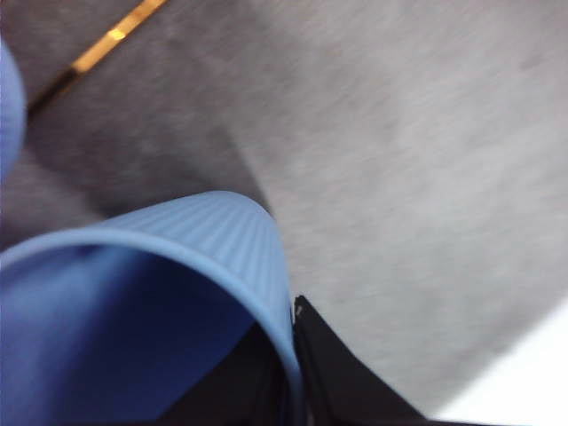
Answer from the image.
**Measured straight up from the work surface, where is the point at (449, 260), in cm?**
0.0

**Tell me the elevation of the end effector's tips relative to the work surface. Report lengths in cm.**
8.4

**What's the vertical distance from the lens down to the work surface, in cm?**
19.9

